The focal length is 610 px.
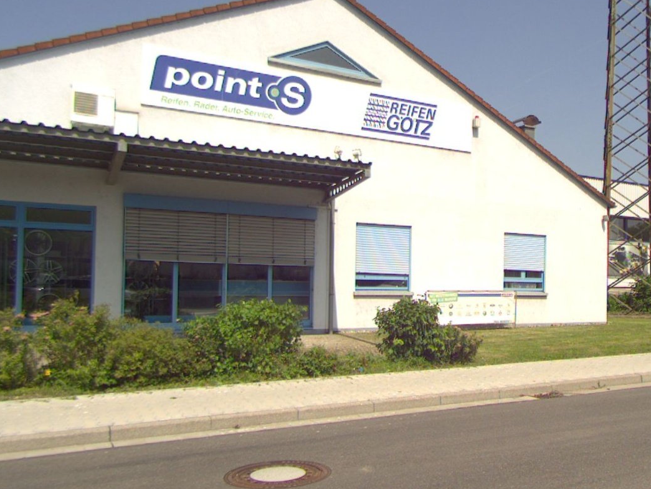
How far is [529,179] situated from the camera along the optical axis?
1876 centimetres

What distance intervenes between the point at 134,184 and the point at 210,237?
1.96 m

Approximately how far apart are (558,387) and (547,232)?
1124 cm

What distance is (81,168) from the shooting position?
548 inches

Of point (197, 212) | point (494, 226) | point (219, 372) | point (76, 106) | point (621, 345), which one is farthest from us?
point (494, 226)

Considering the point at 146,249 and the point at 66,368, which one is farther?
the point at 146,249

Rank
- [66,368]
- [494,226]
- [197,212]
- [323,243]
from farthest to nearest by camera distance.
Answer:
1. [494,226]
2. [323,243]
3. [197,212]
4. [66,368]

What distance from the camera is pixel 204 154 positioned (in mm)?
13211

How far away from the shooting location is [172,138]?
14684 millimetres

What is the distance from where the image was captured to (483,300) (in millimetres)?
17113

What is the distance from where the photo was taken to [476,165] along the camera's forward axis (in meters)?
18.0

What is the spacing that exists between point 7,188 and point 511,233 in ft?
43.1

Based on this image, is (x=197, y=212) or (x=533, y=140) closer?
(x=197, y=212)

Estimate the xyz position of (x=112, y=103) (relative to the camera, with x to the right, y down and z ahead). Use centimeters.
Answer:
(-457, -295, 1428)

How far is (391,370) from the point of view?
9.57 metres

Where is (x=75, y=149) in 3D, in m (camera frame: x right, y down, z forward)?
(-4.89, -1.79, 13.03)

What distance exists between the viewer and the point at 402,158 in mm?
16966

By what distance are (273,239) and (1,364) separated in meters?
7.90

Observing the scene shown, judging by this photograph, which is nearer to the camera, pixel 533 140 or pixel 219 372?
pixel 219 372

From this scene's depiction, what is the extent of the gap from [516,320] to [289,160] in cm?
895

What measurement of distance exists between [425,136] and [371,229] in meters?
3.08

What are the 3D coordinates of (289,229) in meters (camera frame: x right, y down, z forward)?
(-0.84, -0.35, 15.58)

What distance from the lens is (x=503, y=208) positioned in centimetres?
1833
